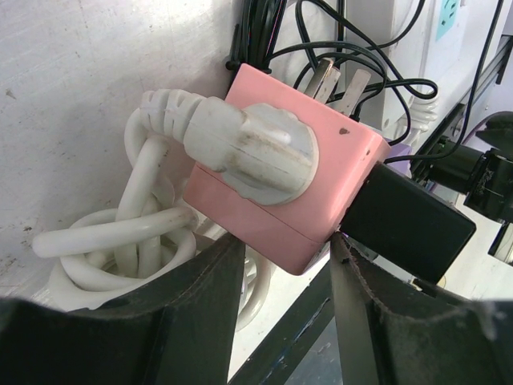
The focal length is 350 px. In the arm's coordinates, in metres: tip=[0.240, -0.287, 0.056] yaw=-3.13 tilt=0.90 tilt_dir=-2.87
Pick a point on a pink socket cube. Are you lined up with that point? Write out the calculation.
Pink socket cube: at (331, 186)
Spot straight below the gripper: (209, 189)
Gap right in the image ≈ 0.002 m
Gap up in the image ≈ 0.036 m
Image right, in the arm's axes = (cos(yaw), sin(yaw)) = (cos(-3.13), sin(-3.13)) = (-1.000, -0.012)
Image up, in the arm's axes = (-sin(yaw), cos(yaw)) = (0.012, -1.000)
Move = gap right * image right + gap up * image up = 0.002 * (-1.000, -0.012) + 0.036 * (0.012, -1.000) = (-0.002, -0.036) m
Target = tip + move = (0.240, -0.287) + (-0.002, -0.036) = (0.238, -0.323) m
Distance to move = sqrt((-0.002)^2 + (-0.036)^2) = 0.036 m
Lined up (within 0.02 m)? 0.036 >= 0.02, so no
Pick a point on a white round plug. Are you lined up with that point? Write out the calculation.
White round plug: at (260, 149)
Spot straight below the gripper: (209, 189)
Gap right in the image ≈ -0.016 m (as if seen from straight overhead; perspective puts the point's pixel right of the landing spot)
Gap up in the image ≈ 0.054 m
Image right, in the arm's axes = (cos(yaw), sin(yaw)) = (cos(-3.13), sin(-3.13)) = (-1.000, -0.012)
Image up, in the arm's axes = (-sin(yaw), cos(yaw)) = (0.012, -1.000)
Move = gap right * image right + gap up * image up = -0.016 * (-1.000, -0.012) + 0.054 * (0.012, -1.000) = (0.017, -0.054) m
Target = tip + move = (0.240, -0.287) + (0.017, -0.054) = (0.257, -0.341) m
Distance to move = sqrt(0.017^2 + (-0.054)^2) = 0.057 m
Lined up (within 0.02 m)? 0.057 >= 0.02, so no
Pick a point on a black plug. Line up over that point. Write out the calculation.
Black plug: at (407, 220)
Spot straight below the gripper: (209, 189)
Gap right in the image ≈ 0.025 m
Gap up in the image ≈ 0.017 m (as if seen from straight overhead; perspective puts the point's pixel below the landing spot)
Image right, in the arm's axes = (cos(yaw), sin(yaw)) = (cos(-3.13), sin(-3.13)) = (-1.000, -0.012)
Image up, in the arm's axes = (-sin(yaw), cos(yaw)) = (0.012, -1.000)
Move = gap right * image right + gap up * image up = 0.025 * (-1.000, -0.012) + 0.017 * (0.012, -1.000) = (-0.025, -0.017) m
Target = tip + move = (0.240, -0.287) + (-0.025, -0.017) = (0.215, -0.304) m
Distance to move = sqrt((-0.025)^2 + (-0.017)^2) = 0.030 m
Lined up to begin with (within 0.02 m)? 0.030 >= 0.02, so no
